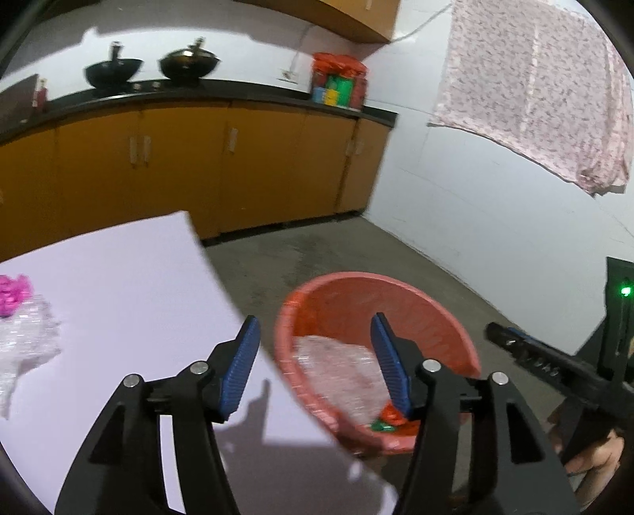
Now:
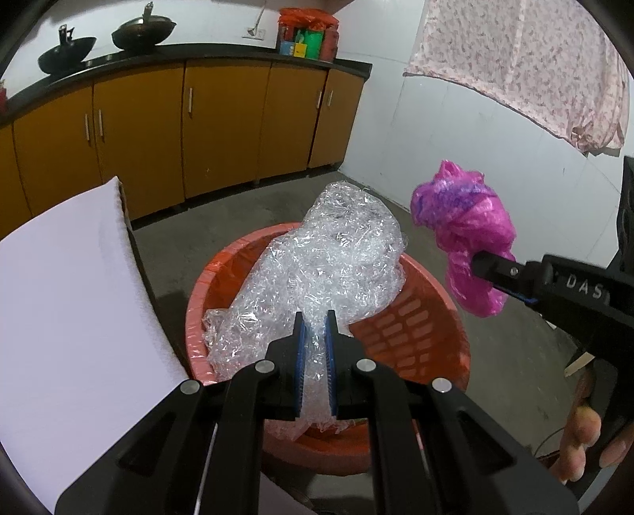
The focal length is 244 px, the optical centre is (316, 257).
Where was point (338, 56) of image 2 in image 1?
[366, 103]
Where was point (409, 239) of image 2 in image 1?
[429, 284]
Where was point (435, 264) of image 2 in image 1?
[450, 308]
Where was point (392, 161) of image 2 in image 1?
[413, 209]
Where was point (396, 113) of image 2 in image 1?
[419, 162]
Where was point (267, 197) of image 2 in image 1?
[296, 238]
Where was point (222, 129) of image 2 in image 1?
[259, 170]
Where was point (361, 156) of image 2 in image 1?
[384, 203]
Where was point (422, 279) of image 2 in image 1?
[444, 319]
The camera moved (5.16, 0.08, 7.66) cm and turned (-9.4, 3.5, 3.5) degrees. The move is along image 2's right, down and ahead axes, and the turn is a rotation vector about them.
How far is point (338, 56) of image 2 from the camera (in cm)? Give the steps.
In image 1: (366, 103)
Lens distortion: too large to triangulate
Estimated depth ≈ 128.2 cm
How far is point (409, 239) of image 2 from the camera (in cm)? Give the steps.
In image 1: (429, 284)
Lens distortion: too large to triangulate
Estimated depth ≈ 122.9 cm
